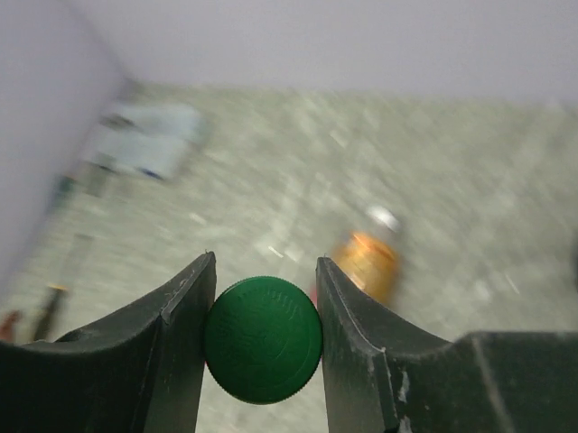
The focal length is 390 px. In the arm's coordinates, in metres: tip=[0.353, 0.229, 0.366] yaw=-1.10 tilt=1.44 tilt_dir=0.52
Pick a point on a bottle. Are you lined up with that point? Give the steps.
Bottle: at (365, 256)
Spot straight below the gripper: (393, 390)
Gap right in the picture ≈ -0.003 m
Gap up in the picture ≈ 0.129 m
Picture right, in the arm's axes = (cos(yaw), sin(yaw)) = (cos(-1.10), sin(-1.10)) = (0.454, -0.891)
Picture up, in the arm's axes = (-sin(yaw), cos(yaw)) = (0.891, 0.454)
Move = gap right × picture right + gap up × picture up = -0.003 × (0.454, -0.891) + 0.129 × (0.891, 0.454) = (0.114, 0.061) m
New position = tip + move = (0.353, 0.229) + (0.114, 0.061) = (0.467, 0.290) m
Length of the move = √(0.114² + 0.061²) = 0.129 m
Lined up (within 0.02 m)? 0.129 ≥ 0.02, so no
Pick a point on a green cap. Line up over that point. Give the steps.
Green cap: at (264, 324)
Spot straight below the gripper: (393, 390)
Gap right in the picture ≈ 0.007 m (measured parallel to the ground, though from here the point appears left of the landing spot)
Gap up in the picture ≈ -0.028 m (measured parallel to the ground, though from here the point appears above the landing spot)
Picture right, in the arm's axes = (cos(yaw), sin(yaw)) = (cos(-1.10), sin(-1.10)) = (0.454, -0.891)
Picture up, in the arm's axes = (-sin(yaw), cos(yaw)) = (0.891, 0.454)
Move = gap right × picture right + gap up × picture up = 0.007 × (0.454, -0.891) + (-0.028) × (0.891, 0.454) = (-0.022, -0.019) m
New position = tip + move = (0.353, 0.229) + (-0.022, -0.019) = (0.331, 0.210) m
Length of the move = √((-0.022)² + (-0.019)²) = 0.029 m
Lined up before moving (within 0.02 m)? 0.029 ≥ 0.02, so no
